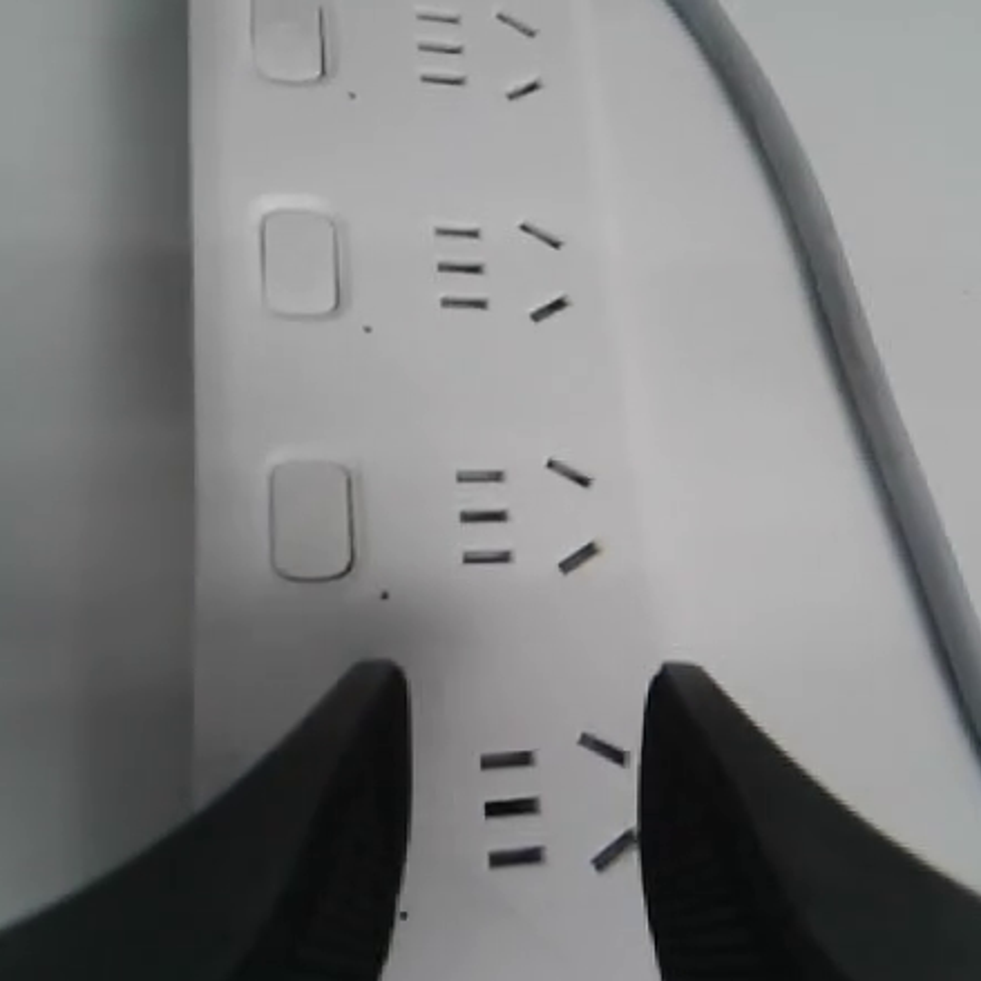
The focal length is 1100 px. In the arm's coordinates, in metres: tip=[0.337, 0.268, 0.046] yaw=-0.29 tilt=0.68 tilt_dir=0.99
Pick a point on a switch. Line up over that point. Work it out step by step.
Switch: pixel (300, 240)
Where the gripper would land: (456, 802)
Offset right in the image ≈ -0.027 m
Offset up in the image ≈ 0.085 m
Image right, in the arm's axes = (cos(yaw), sin(yaw)) = (cos(-0.29), sin(-0.29)) = (0.958, -0.286)
Image up, in the arm's axes = (-sin(yaw), cos(yaw)) = (0.286, 0.958)
Move = offset right · image right + offset up · image up = -0.027 · (0.958, -0.286) + 0.085 · (0.286, 0.958) = (-0.002, 0.089) m
Goal = tip + move = (0.337, 0.268) + (-0.002, 0.089) = (0.335, 0.357) m
Length of the move = √((-0.002)² + 0.089²) = 0.089 m
Lined up already (within 0.02 m)? 0.089 ≥ 0.02, so no
